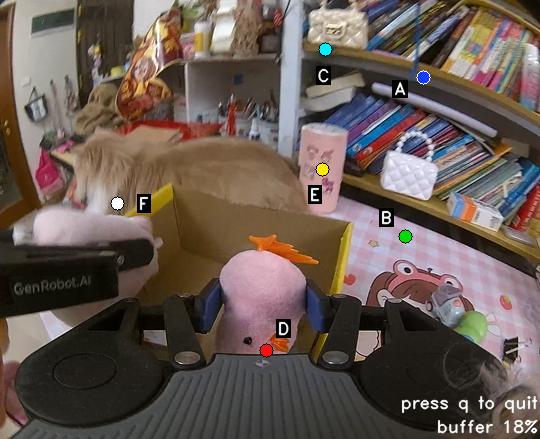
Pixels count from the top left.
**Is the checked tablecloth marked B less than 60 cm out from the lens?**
Yes.

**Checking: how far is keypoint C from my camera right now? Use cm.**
~42.0 cm.

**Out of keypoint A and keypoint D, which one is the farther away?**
Keypoint A.

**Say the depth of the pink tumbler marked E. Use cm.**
~43.3 cm.

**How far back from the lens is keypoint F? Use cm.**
~42.9 cm.

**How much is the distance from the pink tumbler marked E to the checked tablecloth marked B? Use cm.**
~21.0 cm.

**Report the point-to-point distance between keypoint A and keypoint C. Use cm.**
~23.3 cm.

